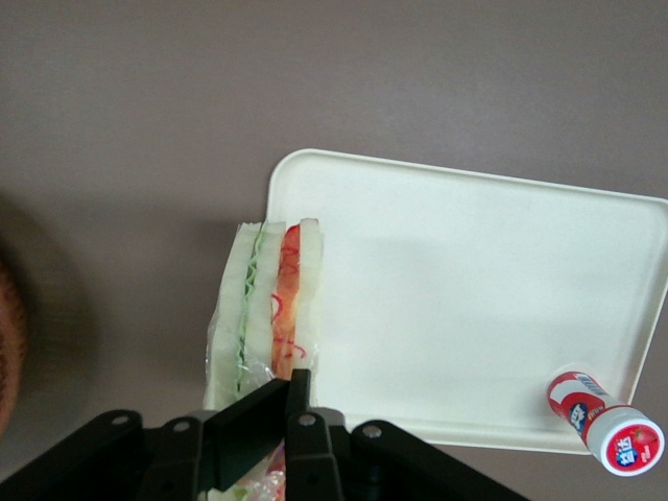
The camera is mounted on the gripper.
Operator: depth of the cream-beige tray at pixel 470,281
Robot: The range from the camera to the cream-beige tray at pixel 470,281 is 38.6 cm.
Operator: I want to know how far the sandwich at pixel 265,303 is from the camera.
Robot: The z-distance from the camera to the sandwich at pixel 265,303 is 17.6 cm.
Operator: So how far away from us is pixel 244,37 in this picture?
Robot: The z-distance from the camera to pixel 244,37 is 33.3 cm.
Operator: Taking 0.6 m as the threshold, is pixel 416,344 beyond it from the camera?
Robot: no
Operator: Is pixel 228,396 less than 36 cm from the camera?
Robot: yes
